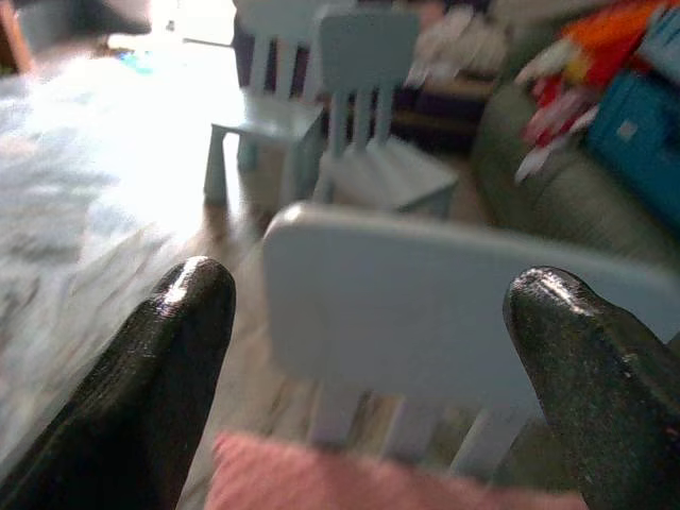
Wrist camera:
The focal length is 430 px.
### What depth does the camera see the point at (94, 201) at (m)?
Maybe 1.144 m.

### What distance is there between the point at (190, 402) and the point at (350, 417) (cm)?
Close to 39.9 cm.

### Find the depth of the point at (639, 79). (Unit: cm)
I'd say 84.4 cm.

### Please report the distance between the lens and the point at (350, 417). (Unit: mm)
It's about 451 mm away.

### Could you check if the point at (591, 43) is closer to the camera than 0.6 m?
No.

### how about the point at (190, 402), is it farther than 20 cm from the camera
No.

